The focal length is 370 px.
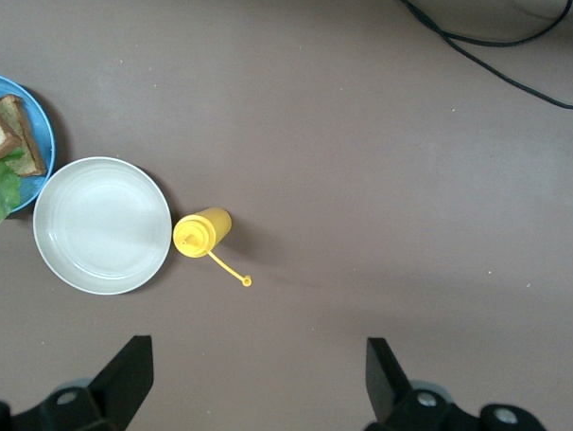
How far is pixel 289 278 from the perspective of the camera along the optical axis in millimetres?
548

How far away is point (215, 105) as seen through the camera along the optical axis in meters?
0.521

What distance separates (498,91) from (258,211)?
0.385 metres

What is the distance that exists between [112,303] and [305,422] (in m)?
0.354

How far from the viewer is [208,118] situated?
1.716ft

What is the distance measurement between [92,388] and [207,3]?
0.528 metres

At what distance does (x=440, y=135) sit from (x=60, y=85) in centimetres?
55.2

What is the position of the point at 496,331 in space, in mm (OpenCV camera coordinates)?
(321, 176, 555)

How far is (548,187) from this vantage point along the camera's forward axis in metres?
0.530

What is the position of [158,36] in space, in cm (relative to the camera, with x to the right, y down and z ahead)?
(-18.1, -25.3, 51.2)

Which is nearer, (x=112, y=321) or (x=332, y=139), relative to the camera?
(x=332, y=139)

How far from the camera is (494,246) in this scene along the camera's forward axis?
1.774 feet

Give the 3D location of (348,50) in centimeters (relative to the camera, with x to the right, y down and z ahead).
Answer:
(8.7, -23.2, 51.2)

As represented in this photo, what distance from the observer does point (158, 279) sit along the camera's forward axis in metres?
0.550

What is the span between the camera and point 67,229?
533mm

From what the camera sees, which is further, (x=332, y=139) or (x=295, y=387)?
(x=295, y=387)

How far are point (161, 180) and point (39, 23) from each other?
0.277 meters

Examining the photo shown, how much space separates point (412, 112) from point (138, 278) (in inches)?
18.16

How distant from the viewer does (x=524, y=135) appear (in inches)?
20.59

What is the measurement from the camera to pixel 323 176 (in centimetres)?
53.0
